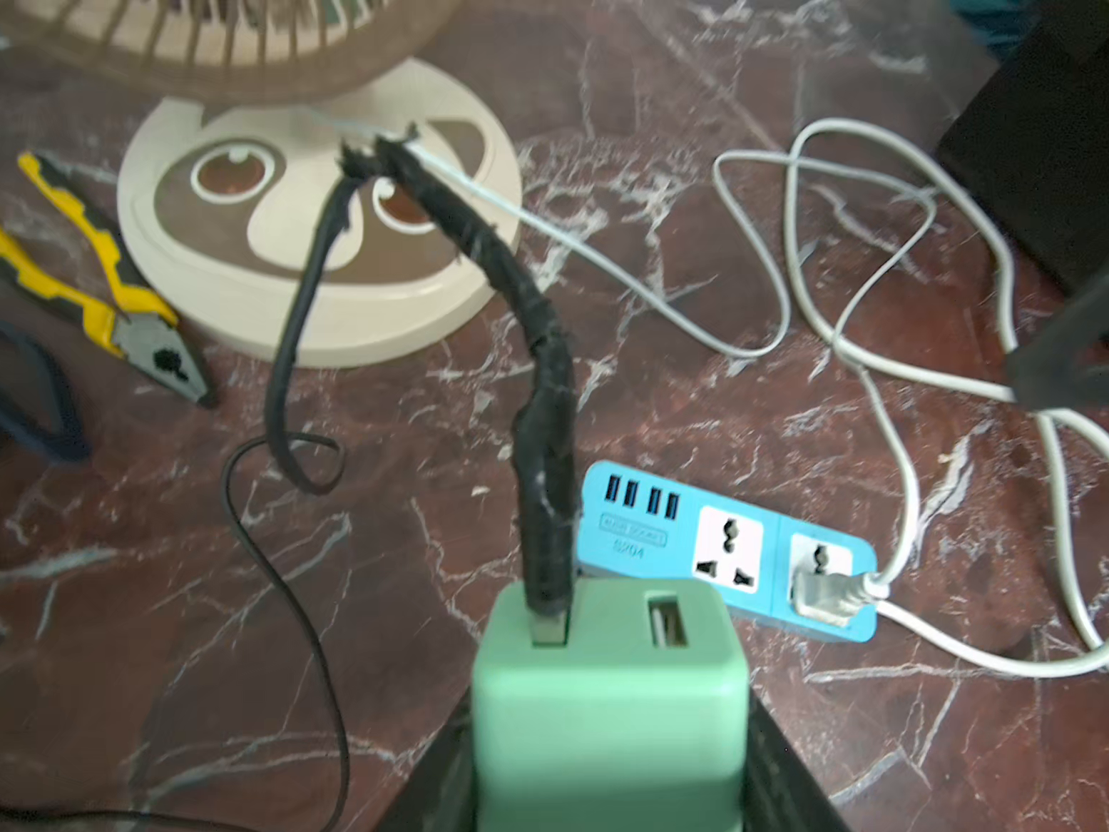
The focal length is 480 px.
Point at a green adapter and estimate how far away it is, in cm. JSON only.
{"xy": [610, 718], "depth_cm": 6.5}
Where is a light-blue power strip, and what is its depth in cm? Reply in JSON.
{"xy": [657, 530], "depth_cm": 23.7}
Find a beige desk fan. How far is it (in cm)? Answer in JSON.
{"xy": [282, 78], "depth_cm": 16.4}
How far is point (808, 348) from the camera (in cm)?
33.0
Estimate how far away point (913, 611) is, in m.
0.28
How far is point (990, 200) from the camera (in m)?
0.41
